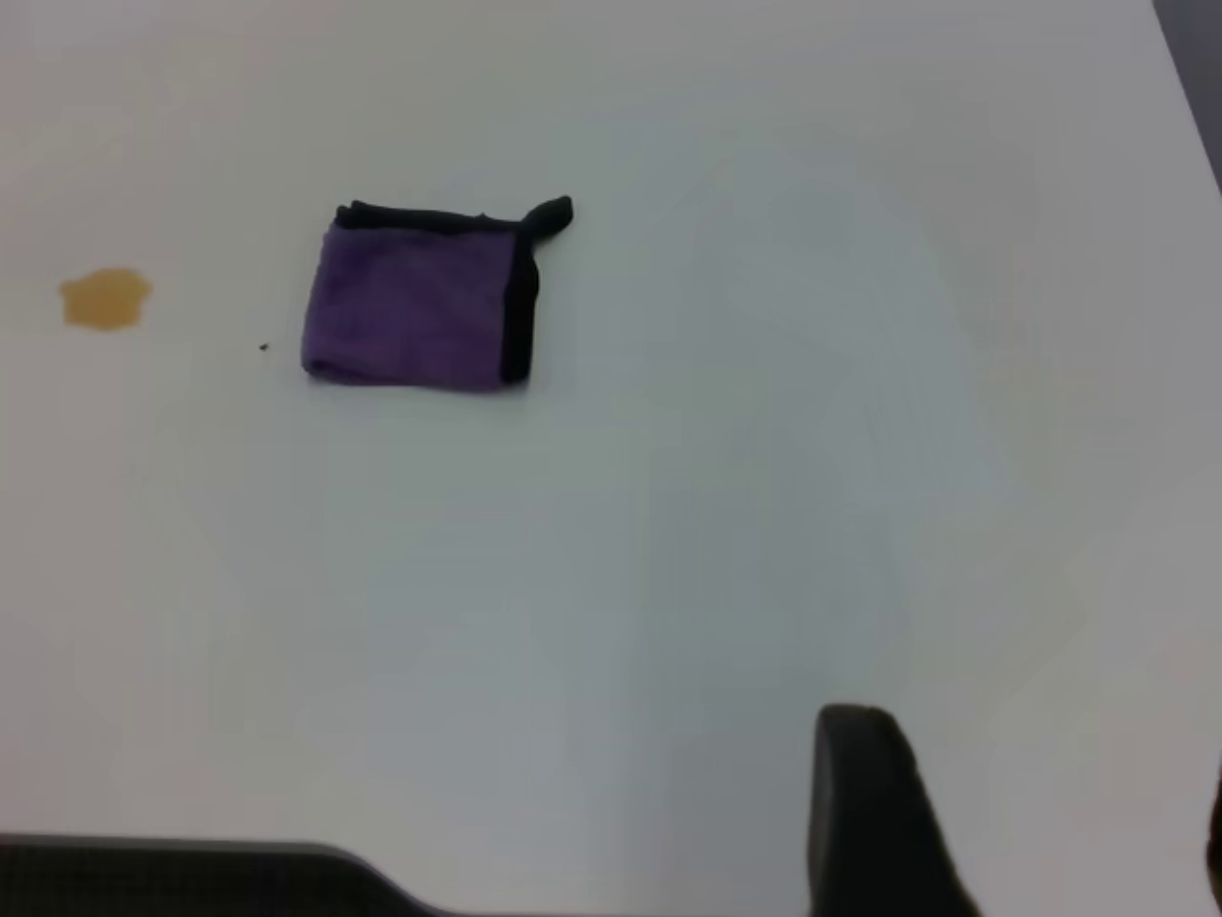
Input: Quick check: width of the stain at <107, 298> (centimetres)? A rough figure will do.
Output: Roughly 4 centimetres
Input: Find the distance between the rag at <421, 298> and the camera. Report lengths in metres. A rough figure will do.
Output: Roughly 0.58 metres
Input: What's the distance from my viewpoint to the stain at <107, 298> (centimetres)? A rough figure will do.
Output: Roughly 60 centimetres
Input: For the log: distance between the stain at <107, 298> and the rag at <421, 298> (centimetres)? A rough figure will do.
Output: Roughly 16 centimetres
